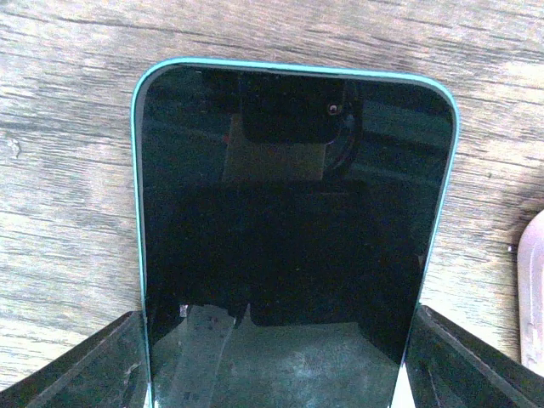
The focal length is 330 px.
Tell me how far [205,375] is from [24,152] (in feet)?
0.254

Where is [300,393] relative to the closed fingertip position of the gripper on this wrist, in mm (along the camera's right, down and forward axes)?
(7, 21, 3)

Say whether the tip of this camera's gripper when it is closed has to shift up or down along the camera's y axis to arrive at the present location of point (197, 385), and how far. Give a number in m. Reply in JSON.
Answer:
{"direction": "down", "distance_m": 0.018}

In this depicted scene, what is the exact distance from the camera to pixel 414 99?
0.254 ft

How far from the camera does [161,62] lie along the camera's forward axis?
7.6 cm

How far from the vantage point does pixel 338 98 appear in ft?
0.252

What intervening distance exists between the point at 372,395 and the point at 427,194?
63mm

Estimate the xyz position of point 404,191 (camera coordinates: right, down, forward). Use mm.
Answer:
(32, -4, 83)

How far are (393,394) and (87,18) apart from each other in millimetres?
130

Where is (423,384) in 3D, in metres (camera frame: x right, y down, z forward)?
(0.037, 0.044, 0.082)

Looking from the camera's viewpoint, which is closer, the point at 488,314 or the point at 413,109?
the point at 413,109

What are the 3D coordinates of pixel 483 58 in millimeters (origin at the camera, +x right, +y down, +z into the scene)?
(50, -35, 78)

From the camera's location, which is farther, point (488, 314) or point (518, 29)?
point (488, 314)

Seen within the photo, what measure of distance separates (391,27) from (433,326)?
7.0 cm

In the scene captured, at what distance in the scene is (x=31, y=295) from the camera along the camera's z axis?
9.4cm

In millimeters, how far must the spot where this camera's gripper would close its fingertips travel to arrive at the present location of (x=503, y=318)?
68

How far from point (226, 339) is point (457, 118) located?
0.084 m

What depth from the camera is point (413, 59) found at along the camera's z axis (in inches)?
3.08

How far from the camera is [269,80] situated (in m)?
0.075

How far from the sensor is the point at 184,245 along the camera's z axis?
0.085m

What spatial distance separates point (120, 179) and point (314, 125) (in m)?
0.051

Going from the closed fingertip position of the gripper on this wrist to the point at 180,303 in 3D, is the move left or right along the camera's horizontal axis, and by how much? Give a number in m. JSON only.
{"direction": "left", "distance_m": 0.026}

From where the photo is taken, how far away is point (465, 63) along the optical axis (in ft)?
0.258

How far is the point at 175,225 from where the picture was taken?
84 millimetres
